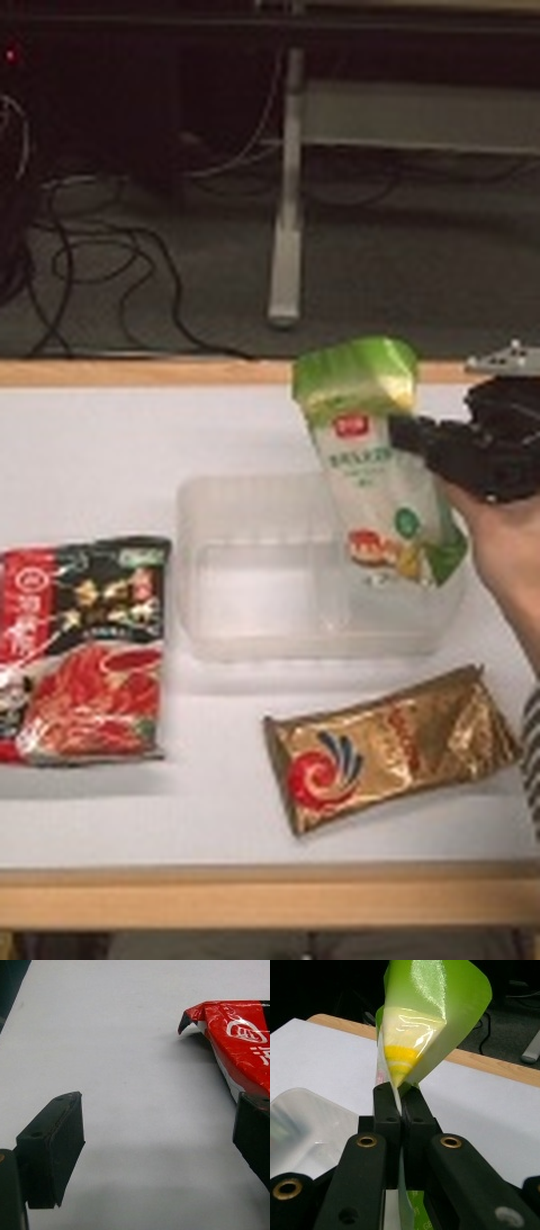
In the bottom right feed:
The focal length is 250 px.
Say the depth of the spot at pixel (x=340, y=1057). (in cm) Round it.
43 cm.
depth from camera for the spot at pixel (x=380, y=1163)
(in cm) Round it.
6 cm.
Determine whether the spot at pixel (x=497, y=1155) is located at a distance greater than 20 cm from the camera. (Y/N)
Y.
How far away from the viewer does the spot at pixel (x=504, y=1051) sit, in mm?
1395 mm.
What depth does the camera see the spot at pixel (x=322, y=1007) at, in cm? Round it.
136 cm.
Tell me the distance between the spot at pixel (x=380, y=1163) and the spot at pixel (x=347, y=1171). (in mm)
9 mm.
